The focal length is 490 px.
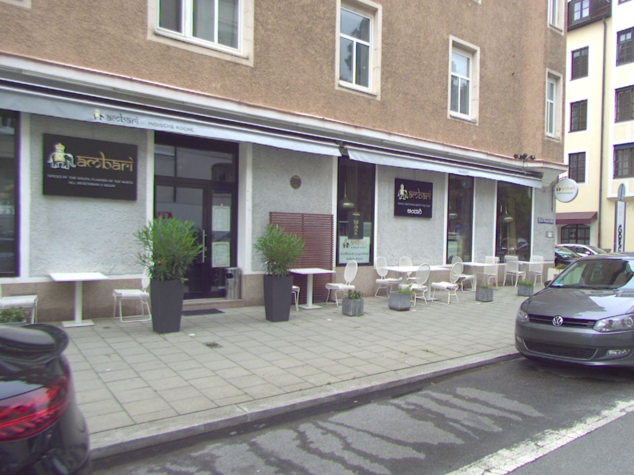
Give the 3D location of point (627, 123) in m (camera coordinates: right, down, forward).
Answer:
(17.84, -6.30, 26.81)

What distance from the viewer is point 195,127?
28.7ft

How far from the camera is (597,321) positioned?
17.2 feet

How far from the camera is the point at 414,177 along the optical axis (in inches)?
487

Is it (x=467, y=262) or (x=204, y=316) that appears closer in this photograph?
(x=204, y=316)

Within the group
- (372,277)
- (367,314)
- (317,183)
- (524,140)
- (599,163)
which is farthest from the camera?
(599,163)

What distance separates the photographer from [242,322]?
8.09 meters

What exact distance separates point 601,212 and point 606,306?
88.8 feet

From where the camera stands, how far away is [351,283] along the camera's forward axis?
1125cm

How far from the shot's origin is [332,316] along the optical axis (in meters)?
8.73

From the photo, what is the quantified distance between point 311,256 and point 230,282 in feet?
6.17

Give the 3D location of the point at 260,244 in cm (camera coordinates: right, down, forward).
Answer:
(-93, 11, 821)

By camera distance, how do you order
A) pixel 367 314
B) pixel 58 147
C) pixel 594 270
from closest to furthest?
1. pixel 594 270
2. pixel 58 147
3. pixel 367 314

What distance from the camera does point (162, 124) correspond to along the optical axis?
845 centimetres

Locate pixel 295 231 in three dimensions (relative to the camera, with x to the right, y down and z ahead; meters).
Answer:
(-0.42, -0.13, 10.05)

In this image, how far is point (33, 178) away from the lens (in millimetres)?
7726

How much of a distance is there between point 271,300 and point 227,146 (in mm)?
3319

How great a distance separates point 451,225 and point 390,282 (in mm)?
4031

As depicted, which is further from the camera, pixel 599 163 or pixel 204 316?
pixel 599 163

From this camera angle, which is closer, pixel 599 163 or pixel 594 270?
pixel 594 270

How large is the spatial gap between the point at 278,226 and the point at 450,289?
5.59m

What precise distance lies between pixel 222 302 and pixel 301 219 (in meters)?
2.28

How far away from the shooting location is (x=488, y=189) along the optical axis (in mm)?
14100
